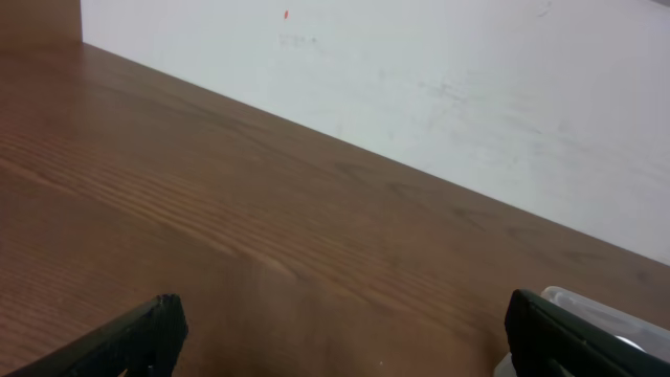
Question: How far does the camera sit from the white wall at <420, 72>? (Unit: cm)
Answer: Depth: 55.3 centimetres.

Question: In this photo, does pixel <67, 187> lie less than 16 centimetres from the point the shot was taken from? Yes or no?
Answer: no

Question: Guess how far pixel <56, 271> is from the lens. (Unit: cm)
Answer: Maybe 25.0 centimetres.

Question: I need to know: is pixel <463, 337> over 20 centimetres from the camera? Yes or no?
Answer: yes

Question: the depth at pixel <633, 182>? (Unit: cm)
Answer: 56.7 centimetres or so.

